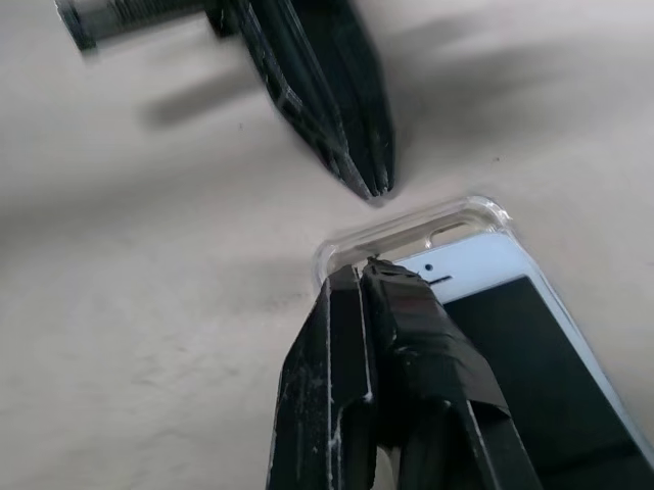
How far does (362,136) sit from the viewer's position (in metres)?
0.124

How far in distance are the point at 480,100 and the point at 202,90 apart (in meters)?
0.111

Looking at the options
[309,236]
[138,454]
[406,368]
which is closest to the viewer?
[406,368]

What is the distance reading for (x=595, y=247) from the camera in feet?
0.439

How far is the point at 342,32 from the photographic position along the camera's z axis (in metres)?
0.120

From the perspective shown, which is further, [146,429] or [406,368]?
[146,429]

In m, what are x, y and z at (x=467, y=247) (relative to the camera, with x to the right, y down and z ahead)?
(0.044, 0.001, 0.122)

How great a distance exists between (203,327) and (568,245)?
0.401 ft

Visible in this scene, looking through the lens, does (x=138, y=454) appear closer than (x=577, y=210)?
Yes

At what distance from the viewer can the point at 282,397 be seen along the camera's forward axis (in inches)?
2.45

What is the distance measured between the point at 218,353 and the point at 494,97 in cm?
14.0

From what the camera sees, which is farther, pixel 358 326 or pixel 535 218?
pixel 535 218

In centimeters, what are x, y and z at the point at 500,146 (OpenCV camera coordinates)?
(6.7, -3.7, 15.1)

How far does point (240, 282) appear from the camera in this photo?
0.130 m

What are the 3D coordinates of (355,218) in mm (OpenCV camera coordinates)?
(12, -9, 139)

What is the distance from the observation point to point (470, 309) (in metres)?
0.114

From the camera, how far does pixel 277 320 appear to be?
0.410 feet

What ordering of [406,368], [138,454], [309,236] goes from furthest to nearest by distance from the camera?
[309,236] → [138,454] → [406,368]

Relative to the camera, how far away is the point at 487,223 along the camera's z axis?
5.45 inches

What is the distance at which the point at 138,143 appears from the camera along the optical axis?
153 millimetres

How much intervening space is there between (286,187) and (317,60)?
4.4cm

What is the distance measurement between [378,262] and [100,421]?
89 millimetres

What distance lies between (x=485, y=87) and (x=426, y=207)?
0.200 ft
